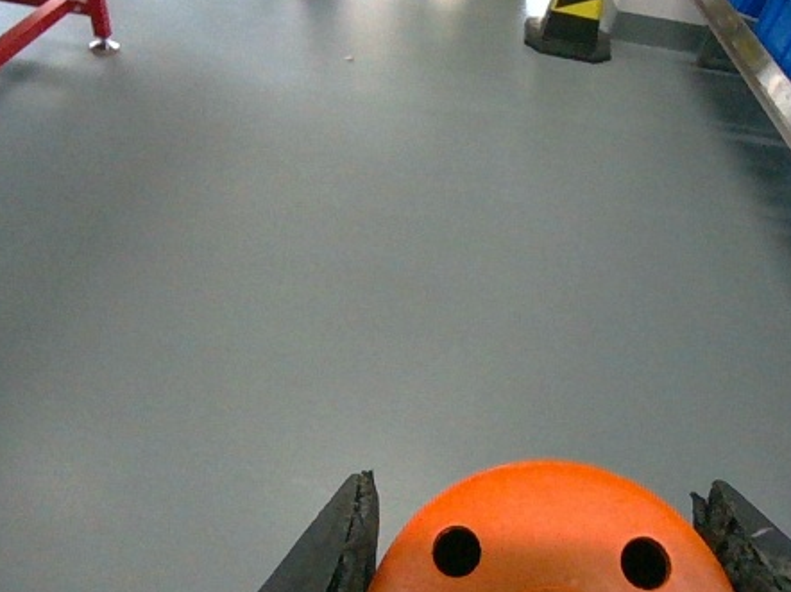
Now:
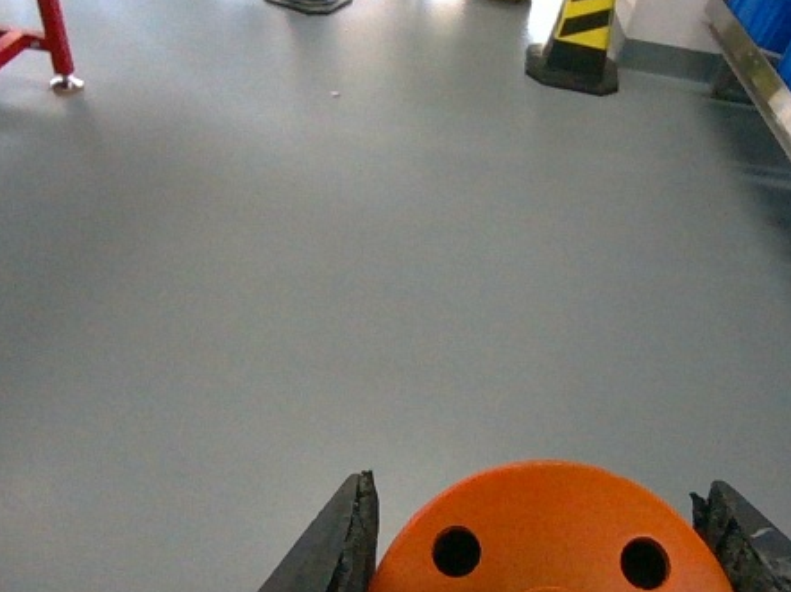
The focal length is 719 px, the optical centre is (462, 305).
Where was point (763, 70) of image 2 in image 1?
[742, 33]
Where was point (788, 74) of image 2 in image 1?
[763, 33]
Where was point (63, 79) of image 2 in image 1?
[101, 42]
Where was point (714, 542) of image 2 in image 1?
on the gripper
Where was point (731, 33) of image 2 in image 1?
[715, 4]
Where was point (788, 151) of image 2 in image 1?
[762, 101]
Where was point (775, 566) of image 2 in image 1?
on the gripper
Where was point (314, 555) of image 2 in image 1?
on the gripper
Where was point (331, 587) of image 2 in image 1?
on the gripper
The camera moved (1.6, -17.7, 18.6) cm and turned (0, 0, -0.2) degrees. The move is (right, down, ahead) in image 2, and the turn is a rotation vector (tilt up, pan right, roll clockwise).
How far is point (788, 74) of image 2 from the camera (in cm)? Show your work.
In image 1: (763, 33)
Lens distortion: small
Corrected for the turn = (763, 33) rotated by (0, 0, 0.2) degrees = (764, 34)
Shift in y = 34 - 74 = -40 px
Pixels from centre = 34 - 305 = -271 px
Depth = (focal length * move down - pixels from centre * move ahead) / shift = (719 * (-17.7) - (-271) * 18.6) / (-40) = (-12726.3 - (-5040.6)) / (-40) = -7685.7 / (-40) = 192.1 cm
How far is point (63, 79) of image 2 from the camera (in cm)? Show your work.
In image 1: (101, 42)
Lens distortion: small
Corrected for the turn = (101, 42) rotated by (0, 0, 0.2) degrees = (102, 41)
Shift in x = 102 - 63 = 39 px
Pixels from centre = 102 - 462 = -360 px
Depth = (focal length * move right - pixels from centre * move ahead) / shift = (719 * 1.6 - (-360) * 18.6) / 39 = (1150.4 - (-6696)) / 39 = 7846.4 / 39 = 201.2 cm
